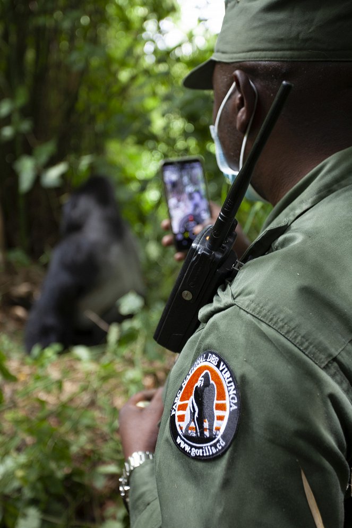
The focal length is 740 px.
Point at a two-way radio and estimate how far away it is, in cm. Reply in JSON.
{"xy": [211, 250], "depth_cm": 70.1}
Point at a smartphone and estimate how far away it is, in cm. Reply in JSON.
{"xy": [185, 197], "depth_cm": 103.1}
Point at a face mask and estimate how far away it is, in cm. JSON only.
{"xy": [220, 151], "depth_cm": 84.2}
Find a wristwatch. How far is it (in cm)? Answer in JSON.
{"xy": [129, 469], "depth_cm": 79.8}
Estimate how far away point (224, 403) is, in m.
0.632
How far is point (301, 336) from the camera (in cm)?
62.3
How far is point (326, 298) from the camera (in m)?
0.635
